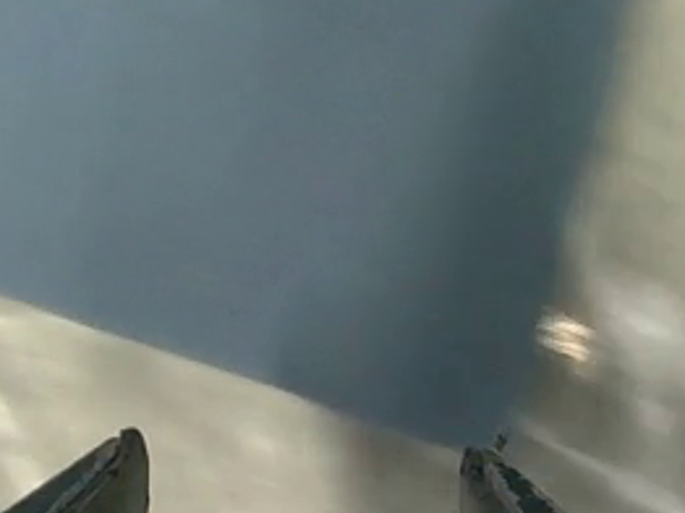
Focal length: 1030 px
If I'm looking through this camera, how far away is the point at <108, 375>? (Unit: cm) The depth is 22.1 centimetres.
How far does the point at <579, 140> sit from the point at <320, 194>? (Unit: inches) Best guess: 2.0 inches.
